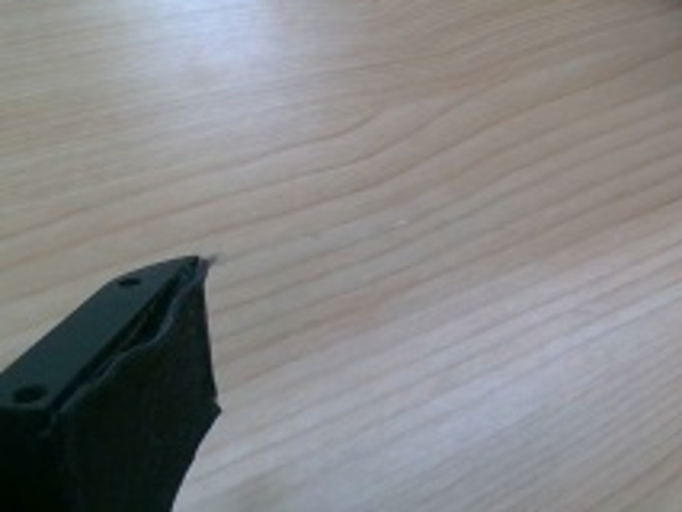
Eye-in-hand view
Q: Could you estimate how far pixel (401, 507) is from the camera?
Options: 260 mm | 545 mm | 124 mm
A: 124 mm
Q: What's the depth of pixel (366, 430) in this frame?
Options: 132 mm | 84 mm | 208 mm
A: 132 mm
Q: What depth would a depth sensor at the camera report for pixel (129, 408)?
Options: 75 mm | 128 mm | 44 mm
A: 75 mm
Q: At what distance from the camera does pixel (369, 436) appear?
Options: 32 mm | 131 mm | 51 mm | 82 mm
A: 131 mm
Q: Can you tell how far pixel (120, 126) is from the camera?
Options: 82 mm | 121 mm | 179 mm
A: 179 mm
